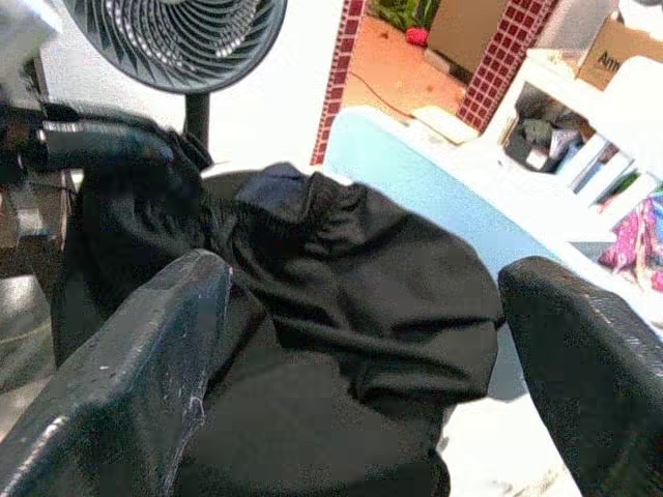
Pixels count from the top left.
Question: What depth does the camera see the spot at (78, 391) at? Measure in centimetres. No need to be exact.
Answer: about 5 centimetres

Question: Estimate how far from the lens the spot at (387, 403) is. Measure in centimetres. No need to be exact.
Answer: about 30 centimetres

Question: Which is further into the scene, the spot at (658, 115) or the spot at (47, 266)?
Answer: the spot at (658, 115)

Question: What's the depth of the spot at (132, 40) in this frame? Measure in centimetres. No need to be exact.
Answer: about 54 centimetres

Question: What distance is the spot at (412, 299) from the camera at? Measure in centimetres. No need to be exact.
Answer: about 37 centimetres

Question: Quick one: depth of the spot at (314, 303)? Measure in centimetres. No need to be exact.
Answer: about 38 centimetres

Question: how far between the spot at (412, 299) and the spot at (47, 266)
Measure in centimetres. No need to be exact.
Answer: about 52 centimetres

